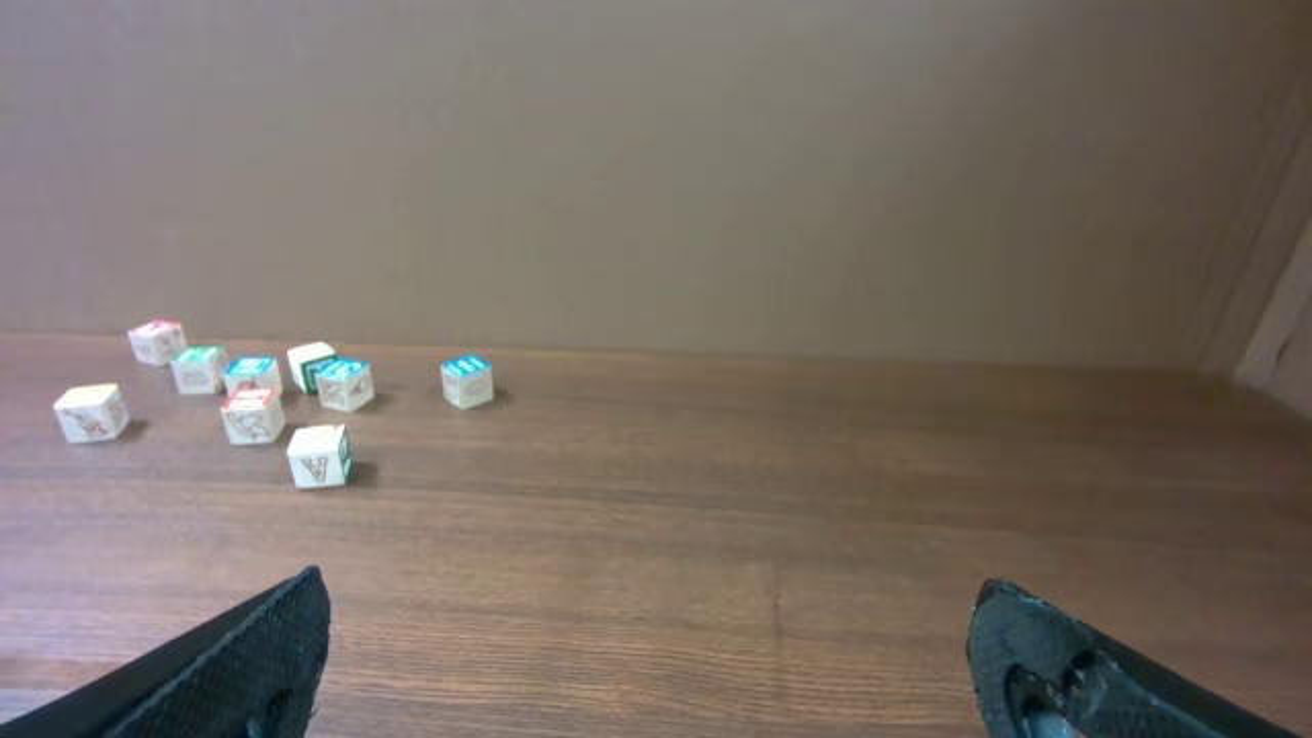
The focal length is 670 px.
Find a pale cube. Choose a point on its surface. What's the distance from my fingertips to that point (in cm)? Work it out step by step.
Where the fingertips would meet: pixel (648, 610), depth ≈ 9.5 cm
Pale cube: pixel (93, 417), depth ≈ 46.5 cm
Ahead = object depth - fingertip depth = 46.5 - 9.5 = 37.0 cm
Right of the fingertips ≈ -39.3 cm
Down from the fingertips ≈ 0.1 cm
Straight-line distance = √(ahead² + right² + down²) = √(37.0² + (-39.3)² + 0.1²) = 54.0 cm
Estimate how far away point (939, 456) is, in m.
0.478
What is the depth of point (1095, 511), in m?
0.422
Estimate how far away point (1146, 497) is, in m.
0.437
